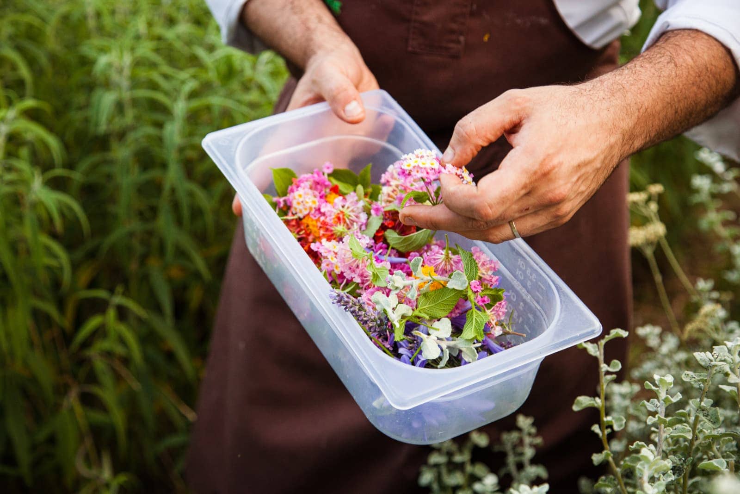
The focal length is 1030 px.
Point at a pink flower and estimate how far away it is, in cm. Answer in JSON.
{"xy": [416, 175], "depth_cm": 81.3}
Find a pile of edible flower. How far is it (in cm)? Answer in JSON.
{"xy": [397, 260], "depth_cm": 84.2}
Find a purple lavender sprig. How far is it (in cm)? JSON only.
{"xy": [360, 312], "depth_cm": 77.5}
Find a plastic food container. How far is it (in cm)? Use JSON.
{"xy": [339, 333], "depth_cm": 77.9}
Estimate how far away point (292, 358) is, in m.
1.045
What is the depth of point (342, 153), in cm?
99.6
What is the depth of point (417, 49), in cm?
98.3
